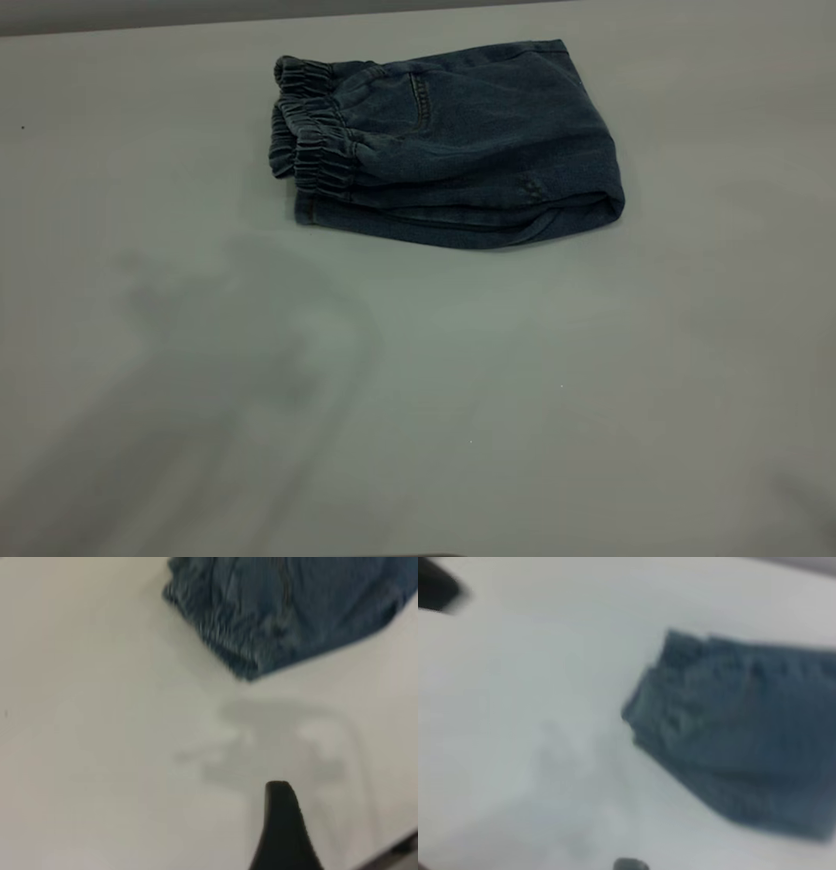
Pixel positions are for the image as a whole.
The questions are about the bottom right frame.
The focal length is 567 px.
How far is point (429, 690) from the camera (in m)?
0.82
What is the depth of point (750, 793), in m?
0.58
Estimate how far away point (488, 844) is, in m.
0.67
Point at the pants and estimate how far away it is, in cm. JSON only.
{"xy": [771, 741], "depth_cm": 57.7}
